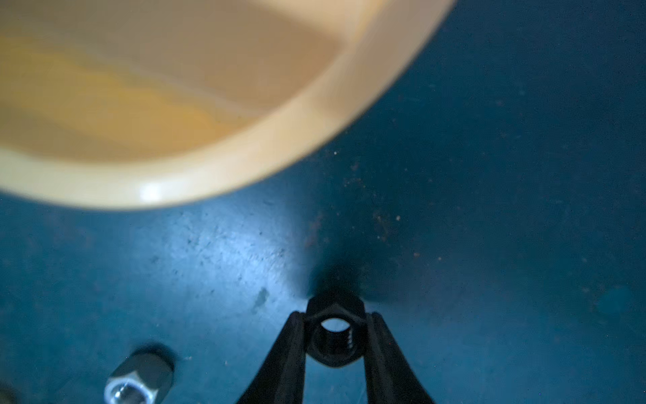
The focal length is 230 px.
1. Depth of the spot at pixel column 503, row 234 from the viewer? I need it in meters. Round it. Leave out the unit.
0.10
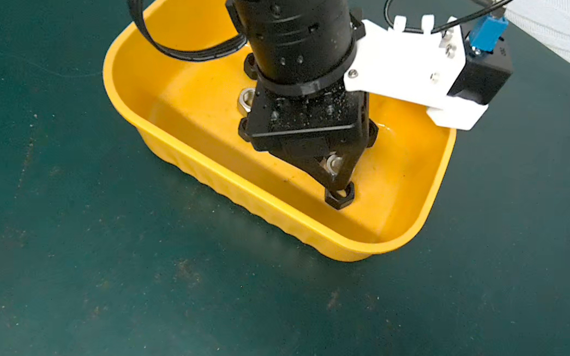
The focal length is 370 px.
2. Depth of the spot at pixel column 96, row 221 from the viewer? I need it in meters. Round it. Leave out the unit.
0.29
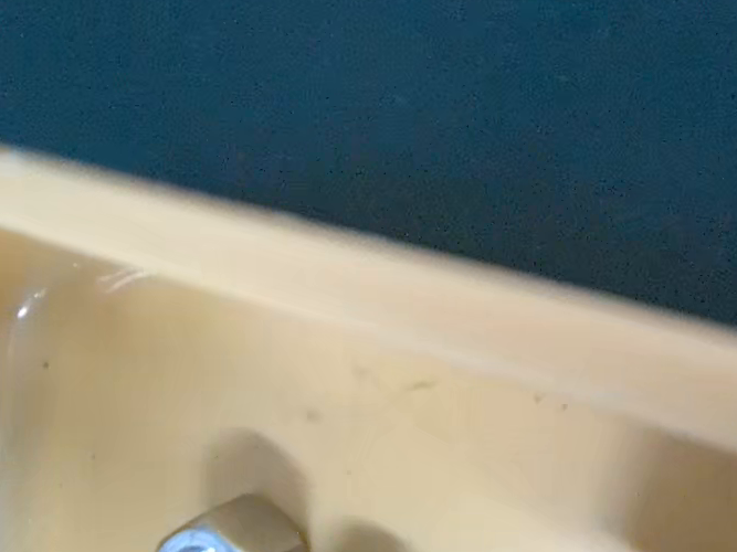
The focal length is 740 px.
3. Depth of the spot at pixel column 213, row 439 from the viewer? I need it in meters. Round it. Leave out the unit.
0.16
